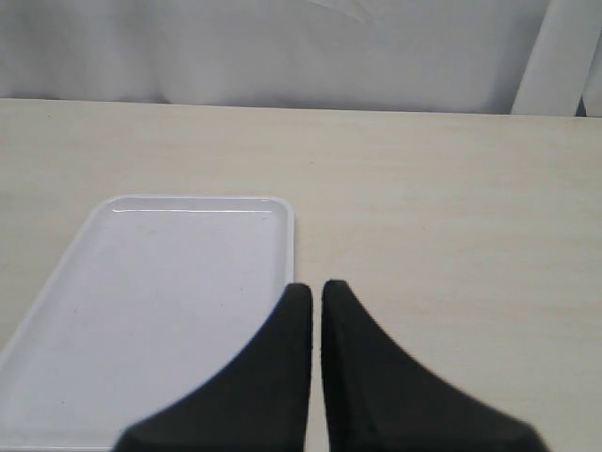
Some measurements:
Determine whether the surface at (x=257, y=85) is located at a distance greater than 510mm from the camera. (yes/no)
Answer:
Yes.
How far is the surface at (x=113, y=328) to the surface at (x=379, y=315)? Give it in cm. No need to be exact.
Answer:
About 21cm.
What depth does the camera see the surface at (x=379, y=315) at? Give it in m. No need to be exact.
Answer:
About 0.37m.
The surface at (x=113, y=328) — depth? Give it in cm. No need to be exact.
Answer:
About 35cm.
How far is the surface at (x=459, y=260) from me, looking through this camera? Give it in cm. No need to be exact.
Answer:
About 42cm.
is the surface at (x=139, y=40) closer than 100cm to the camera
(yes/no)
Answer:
Yes.
